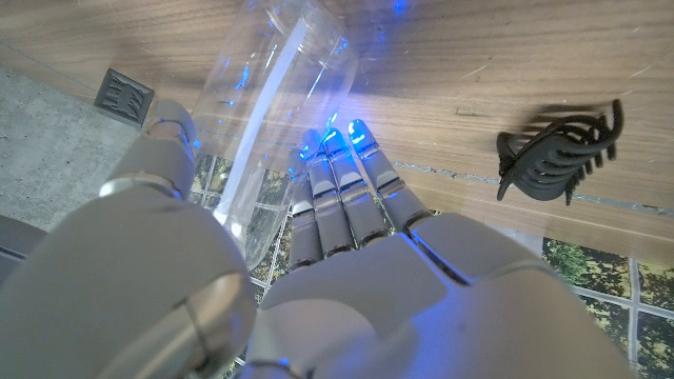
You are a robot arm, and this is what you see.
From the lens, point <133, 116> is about 33.1 centimeters away.
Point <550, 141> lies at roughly 13.8 centimeters from the camera.
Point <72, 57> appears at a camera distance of 31.2 centimeters.
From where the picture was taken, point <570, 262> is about 43.1 centimeters away.
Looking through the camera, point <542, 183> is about 17.3 centimeters away.
